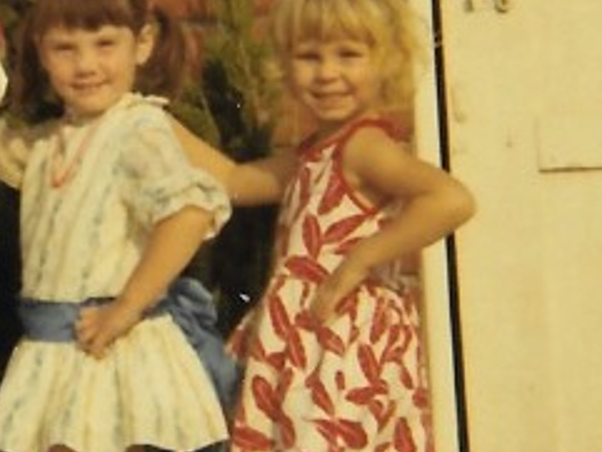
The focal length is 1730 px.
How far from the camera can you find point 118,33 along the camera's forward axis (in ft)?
9.77

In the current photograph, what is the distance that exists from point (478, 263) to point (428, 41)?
0.49 metres

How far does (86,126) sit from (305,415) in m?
0.63

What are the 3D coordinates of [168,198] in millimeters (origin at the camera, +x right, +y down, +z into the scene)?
(-218, -45, 2859)

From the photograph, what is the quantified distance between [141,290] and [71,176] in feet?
0.91

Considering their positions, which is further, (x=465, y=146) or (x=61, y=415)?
(x=465, y=146)

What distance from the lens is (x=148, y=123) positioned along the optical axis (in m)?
2.97

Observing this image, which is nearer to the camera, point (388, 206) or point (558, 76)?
point (388, 206)

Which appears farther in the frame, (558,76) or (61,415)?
(558,76)

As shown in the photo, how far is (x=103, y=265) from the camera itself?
9.56 feet

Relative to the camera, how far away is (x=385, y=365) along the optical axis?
297 centimetres

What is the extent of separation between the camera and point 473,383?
368 centimetres

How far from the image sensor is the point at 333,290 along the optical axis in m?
2.95

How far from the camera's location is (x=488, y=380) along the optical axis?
368cm

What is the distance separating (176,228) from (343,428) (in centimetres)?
44

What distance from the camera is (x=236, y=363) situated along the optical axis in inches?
121

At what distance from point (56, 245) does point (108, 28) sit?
39 cm

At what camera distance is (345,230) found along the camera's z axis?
9.90 ft

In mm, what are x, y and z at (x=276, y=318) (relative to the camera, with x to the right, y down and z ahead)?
(-44, 161, 3022)

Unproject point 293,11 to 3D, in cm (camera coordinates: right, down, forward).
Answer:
(-1, -38, 306)

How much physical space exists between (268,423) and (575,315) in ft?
3.20
